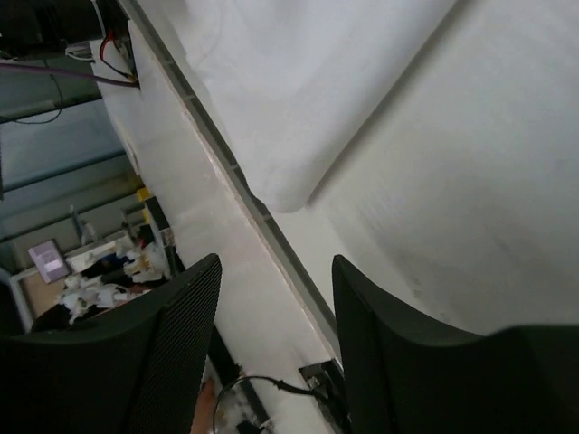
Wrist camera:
<question>distance camera the spot at (386, 236)
Don't use digits.</question>
<answer>one hundred seventy millimetres</answer>
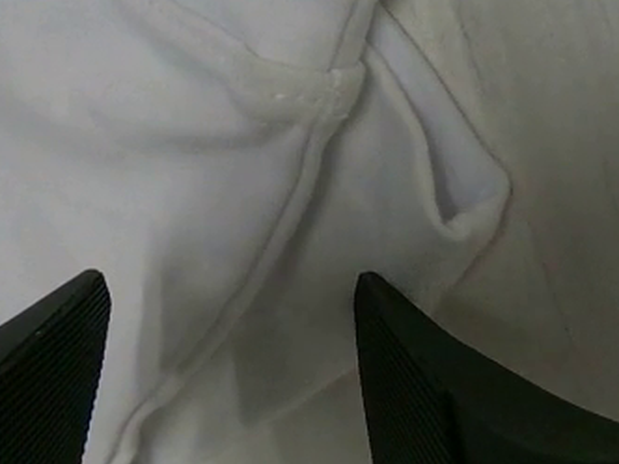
<question>distance camera the spot at (547, 172)
Don't use digits.</question>
<answer>one hundred twenty-six millimetres</answer>
